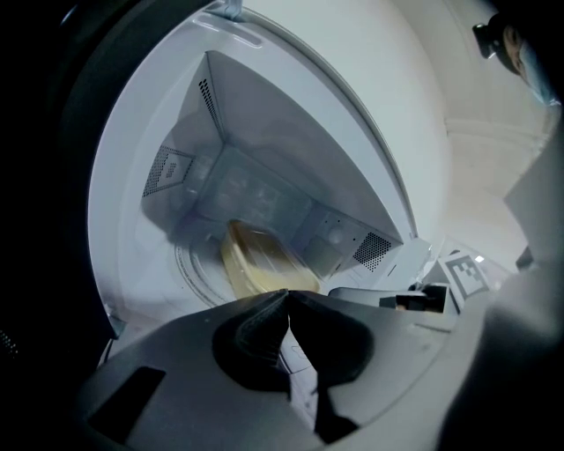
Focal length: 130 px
<question>For the log: distance between the surface at column 197, row 121 and the surface at column 317, row 258 (centimetres)? Just the number.</question>
<answer>30.7</answer>
<question>For the log: distance between the surface at column 381, row 200 and the surface at column 226, row 288 (centimetres)? Just the number.</question>
<answer>18.9</answer>
<question>For the log: distance between the surface at column 350, row 277 and the surface at column 202, row 193 (centimetres)? Just the number.</question>
<answer>35.2</answer>
<question>What's the range from the camera to the surface at column 202, row 193 (centimetres)? Just the number.</question>
<answer>27.2</answer>
